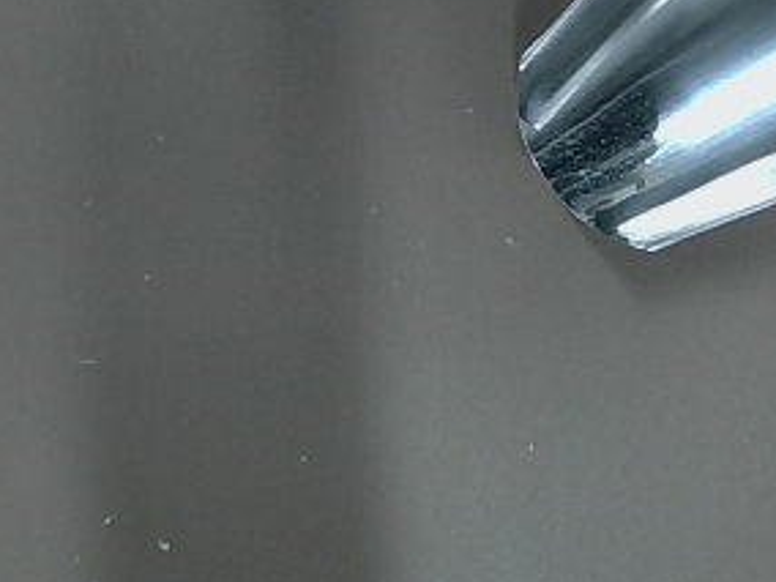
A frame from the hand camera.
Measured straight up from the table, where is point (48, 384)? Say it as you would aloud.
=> zero centimetres
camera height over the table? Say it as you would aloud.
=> forty centimetres
